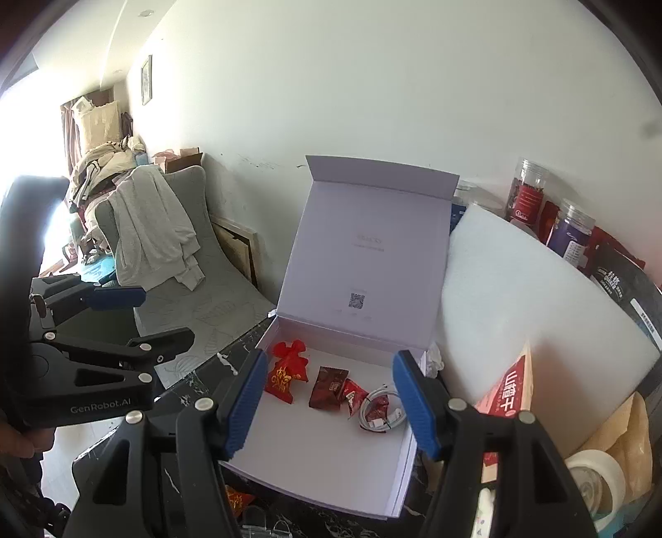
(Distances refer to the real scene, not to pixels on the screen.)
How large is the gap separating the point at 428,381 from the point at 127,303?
0.720 feet

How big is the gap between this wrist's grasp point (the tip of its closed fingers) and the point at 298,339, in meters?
0.264

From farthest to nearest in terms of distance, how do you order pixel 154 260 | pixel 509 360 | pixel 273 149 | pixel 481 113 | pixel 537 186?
pixel 154 260 → pixel 273 149 → pixel 481 113 → pixel 537 186 → pixel 509 360

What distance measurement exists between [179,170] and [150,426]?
996 mm

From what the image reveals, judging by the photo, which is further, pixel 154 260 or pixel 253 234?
pixel 253 234

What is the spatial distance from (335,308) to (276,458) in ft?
0.709

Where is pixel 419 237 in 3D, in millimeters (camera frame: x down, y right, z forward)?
(-69, 127, 341)

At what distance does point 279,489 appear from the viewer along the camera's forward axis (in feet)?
0.649

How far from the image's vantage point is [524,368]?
0.562ft

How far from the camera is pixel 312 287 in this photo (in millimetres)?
363

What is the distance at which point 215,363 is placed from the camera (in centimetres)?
36.1

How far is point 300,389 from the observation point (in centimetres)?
33.2

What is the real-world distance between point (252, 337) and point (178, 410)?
0.176 metres

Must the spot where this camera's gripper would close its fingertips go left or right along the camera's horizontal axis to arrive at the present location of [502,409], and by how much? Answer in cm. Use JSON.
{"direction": "right", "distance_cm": 14.7}

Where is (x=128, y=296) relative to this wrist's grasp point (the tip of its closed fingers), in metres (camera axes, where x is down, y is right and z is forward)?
(-0.028, -0.167, 0.032)

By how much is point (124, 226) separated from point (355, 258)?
77.2cm

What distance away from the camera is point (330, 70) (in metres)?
0.417

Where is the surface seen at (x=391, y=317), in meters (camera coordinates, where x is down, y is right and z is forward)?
(0.042, 0.082, 0.333)

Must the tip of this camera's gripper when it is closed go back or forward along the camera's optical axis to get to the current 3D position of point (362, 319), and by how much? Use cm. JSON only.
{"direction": "forward", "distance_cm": 21.2}

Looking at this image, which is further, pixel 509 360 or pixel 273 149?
pixel 273 149

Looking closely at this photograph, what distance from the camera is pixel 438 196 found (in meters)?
0.341

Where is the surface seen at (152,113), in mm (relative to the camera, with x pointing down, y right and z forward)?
(-1213, -1247, 1140)

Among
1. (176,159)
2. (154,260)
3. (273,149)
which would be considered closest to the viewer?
(273,149)

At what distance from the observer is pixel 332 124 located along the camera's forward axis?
49.6 cm

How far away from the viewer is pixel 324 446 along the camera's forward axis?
269 mm

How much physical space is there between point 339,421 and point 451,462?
0.905ft

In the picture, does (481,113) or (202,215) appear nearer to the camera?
(481,113)
